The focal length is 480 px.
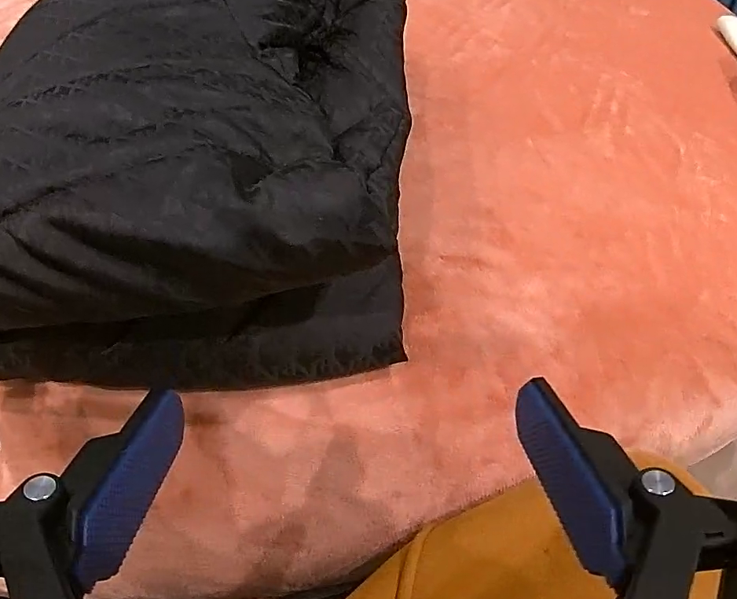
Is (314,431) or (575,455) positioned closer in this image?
(575,455)

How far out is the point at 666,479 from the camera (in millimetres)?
74

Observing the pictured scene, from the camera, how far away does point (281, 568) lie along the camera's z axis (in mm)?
193

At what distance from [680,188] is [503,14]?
0.972ft

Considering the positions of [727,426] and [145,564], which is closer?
[145,564]

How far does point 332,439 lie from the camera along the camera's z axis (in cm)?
22.7

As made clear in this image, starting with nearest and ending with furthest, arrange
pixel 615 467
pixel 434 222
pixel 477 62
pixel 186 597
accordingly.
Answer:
pixel 615 467 → pixel 186 597 → pixel 434 222 → pixel 477 62

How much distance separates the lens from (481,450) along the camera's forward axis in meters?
0.226

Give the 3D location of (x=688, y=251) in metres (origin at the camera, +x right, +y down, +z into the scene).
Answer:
(0.237, -0.030, 0.299)

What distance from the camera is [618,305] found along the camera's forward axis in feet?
0.896

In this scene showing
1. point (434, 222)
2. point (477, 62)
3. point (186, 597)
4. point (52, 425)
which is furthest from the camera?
point (477, 62)

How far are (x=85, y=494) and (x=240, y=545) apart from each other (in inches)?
5.88

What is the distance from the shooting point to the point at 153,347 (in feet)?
0.776

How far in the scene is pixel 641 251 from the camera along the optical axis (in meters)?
0.297

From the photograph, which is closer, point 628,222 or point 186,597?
point 186,597

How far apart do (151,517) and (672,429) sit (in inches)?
11.04

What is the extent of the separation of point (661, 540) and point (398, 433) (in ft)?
0.573

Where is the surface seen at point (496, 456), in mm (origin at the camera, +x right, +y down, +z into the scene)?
(63, 78, 225)

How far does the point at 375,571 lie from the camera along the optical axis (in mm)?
184

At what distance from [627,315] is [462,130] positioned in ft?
0.600

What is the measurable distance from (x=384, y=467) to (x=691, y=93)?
51.3 centimetres

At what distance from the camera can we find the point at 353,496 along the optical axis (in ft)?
0.698

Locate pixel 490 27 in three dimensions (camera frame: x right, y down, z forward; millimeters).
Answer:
(136, -289, 451)
